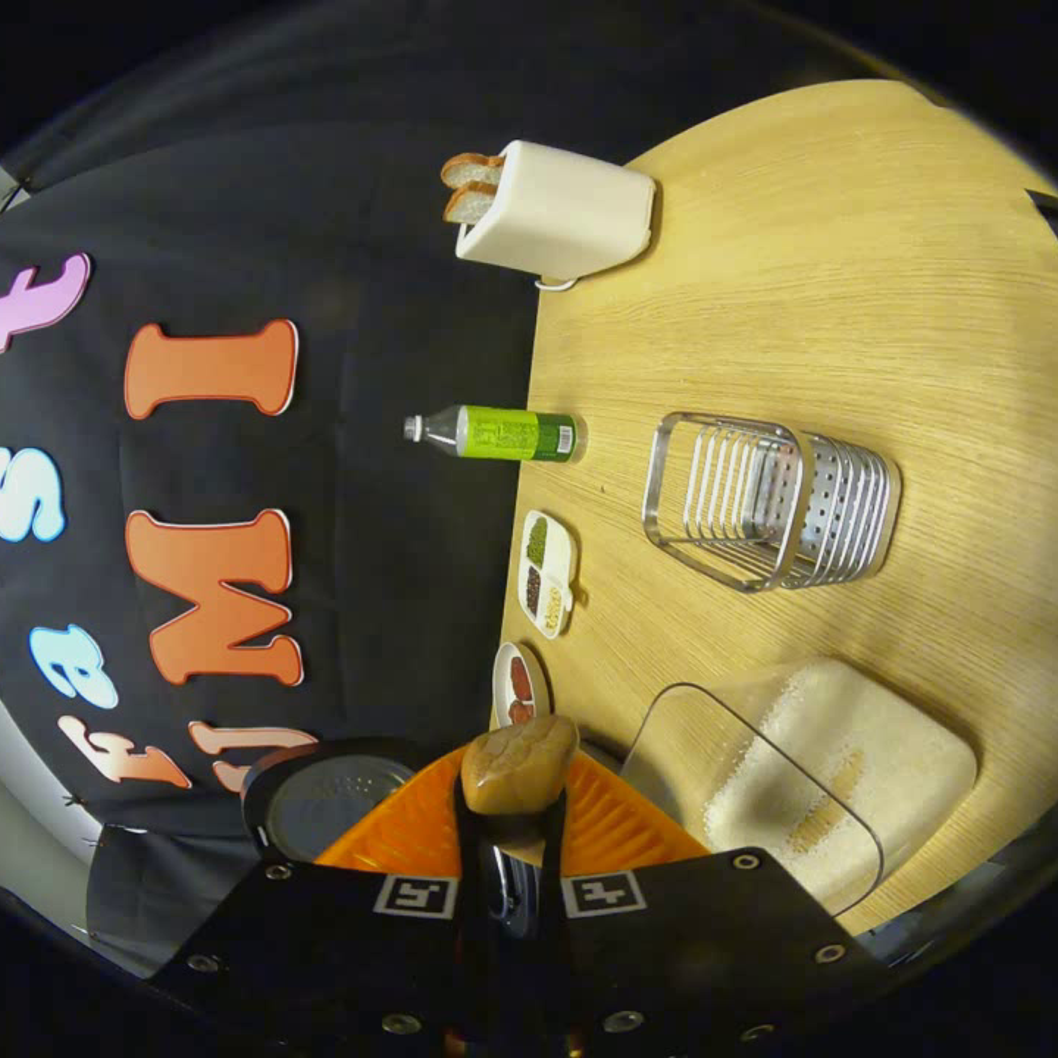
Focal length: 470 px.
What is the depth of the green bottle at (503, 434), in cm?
54.4
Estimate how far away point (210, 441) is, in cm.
64.2
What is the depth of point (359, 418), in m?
0.705
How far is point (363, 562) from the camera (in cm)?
78.2
